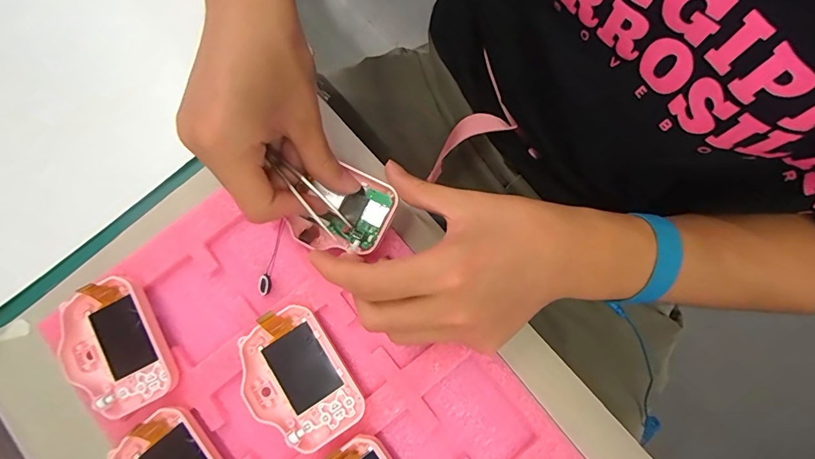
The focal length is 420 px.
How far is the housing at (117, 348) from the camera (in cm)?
27.4
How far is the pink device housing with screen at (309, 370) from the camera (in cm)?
26.9
